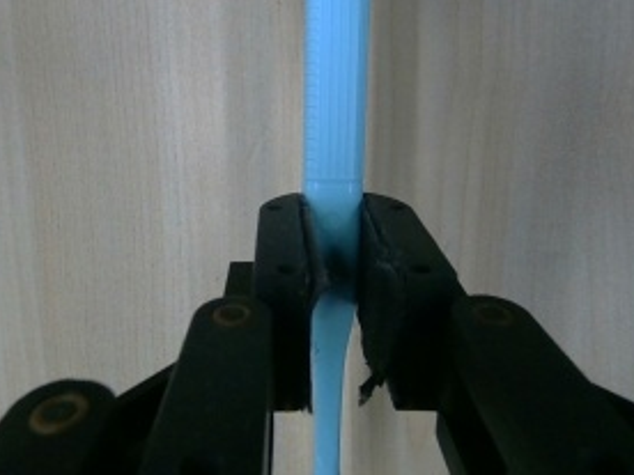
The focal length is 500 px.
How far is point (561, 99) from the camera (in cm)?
14.2
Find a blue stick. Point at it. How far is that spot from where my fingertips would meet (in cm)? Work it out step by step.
Where the fingertips would meet: at (334, 232), depth ≈ 11.4 cm
Blue stick: at (334, 97), depth ≈ 8.8 cm
Forward = object depth - fingertip depth = 8.8 - 11.4 = -2.6 cm
Right of the fingertips ≈ -0.2 cm
Down from the fingertips ≈ -2.5 cm
Straight-line distance = √(forward² + right² + down²) = √((-2.6)² + (-0.2)² + (-2.5)²) = 3.6 cm
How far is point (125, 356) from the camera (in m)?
0.167
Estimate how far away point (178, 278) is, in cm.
16.1
